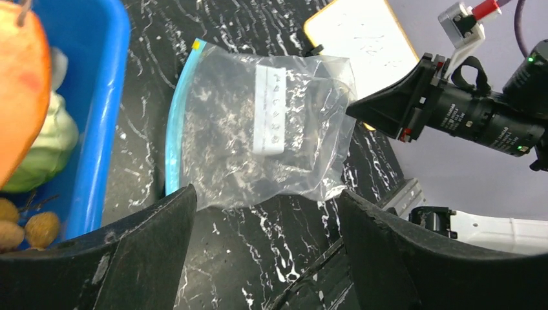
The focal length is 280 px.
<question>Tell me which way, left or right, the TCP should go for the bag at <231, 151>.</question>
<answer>Left.</answer>
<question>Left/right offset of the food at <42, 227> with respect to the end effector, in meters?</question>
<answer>Left 0.16 m.</answer>
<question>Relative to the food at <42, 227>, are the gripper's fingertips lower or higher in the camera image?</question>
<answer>Higher.</answer>
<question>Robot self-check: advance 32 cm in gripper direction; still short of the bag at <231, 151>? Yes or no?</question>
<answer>No.</answer>
